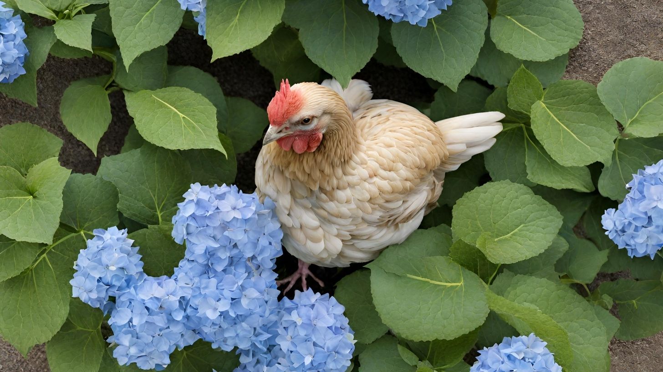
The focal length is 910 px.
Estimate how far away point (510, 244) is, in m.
1.185
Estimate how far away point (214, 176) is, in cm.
130.7
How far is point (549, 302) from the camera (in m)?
1.186
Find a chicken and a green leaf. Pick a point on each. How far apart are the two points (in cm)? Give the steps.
Chicken: pixel (357, 169), depth: about 113.1 cm
Green leaf: pixel (427, 296), depth: about 116.7 cm
Difference across the image: about 18.6 cm
Depth difference = 116.7 - 113.1 = 3.6 cm
Straight-line distance = sqrt(difference across the image^2 + depth difference^2) = sqrt(18.6^2 + 3.6^2) = 18.9 cm
